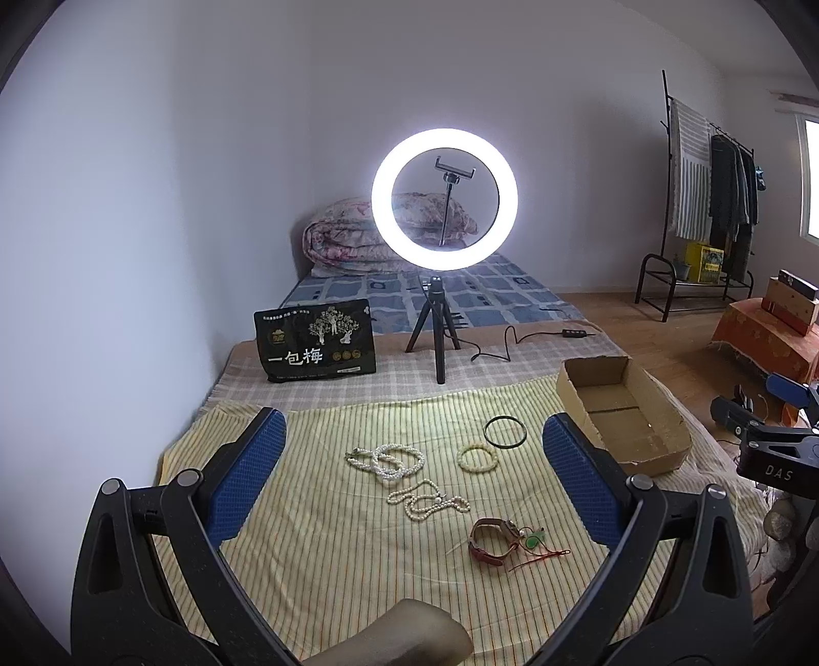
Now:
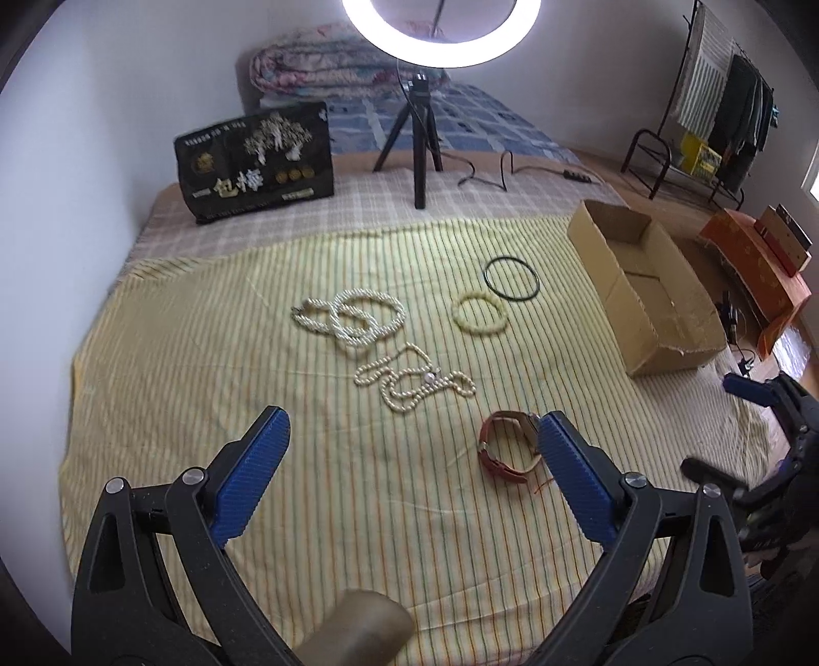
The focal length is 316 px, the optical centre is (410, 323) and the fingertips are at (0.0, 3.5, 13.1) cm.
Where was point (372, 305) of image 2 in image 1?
[401, 454]
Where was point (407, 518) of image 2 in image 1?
[415, 584]
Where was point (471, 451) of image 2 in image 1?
[463, 545]
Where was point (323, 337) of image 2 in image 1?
[367, 473]
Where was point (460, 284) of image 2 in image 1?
[465, 439]
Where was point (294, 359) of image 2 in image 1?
[346, 485]
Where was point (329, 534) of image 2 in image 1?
[360, 591]
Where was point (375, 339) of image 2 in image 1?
[402, 476]
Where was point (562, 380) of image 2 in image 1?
[537, 499]
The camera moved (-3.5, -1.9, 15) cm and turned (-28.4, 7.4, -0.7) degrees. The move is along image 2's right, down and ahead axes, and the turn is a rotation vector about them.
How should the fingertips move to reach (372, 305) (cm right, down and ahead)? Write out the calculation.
In image 1: (401, 454)
Lens distortion: too large to triangulate
Depth by eye ≈ 32.5 cm
Right of the camera = (x − centre x) × depth ÷ focal length = (372 − 410) × 32.5 ÷ 316 = -3.9 cm
Down from the camera = (y − centre y) × depth ÷ focal length = (305 − 323) × 32.5 ÷ 316 = -1.9 cm
Offset = (right, down, depth) − fingertips = (-3.9, -1.9, 32.5) − (0.0, 3.5, 13.1) = (-3.9, -5.4, 19.4) cm
Would closing now pinch that exact spot? no
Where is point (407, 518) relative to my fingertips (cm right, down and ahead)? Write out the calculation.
In image 1: (415, 584)
Lens distortion: too large to triangulate
Depth by eye ≈ 20.5 cm
Right of the camera ≈ -0.3 cm
Down from the camera ≈ 14.6 cm
Offset = (right, down, depth) − fingertips = (-0.3, 14.6, 20.5) − (0.0, 3.5, 13.1) = (-0.3, 11.1, 7.4) cm
Would closing now pinch that exact spot? no
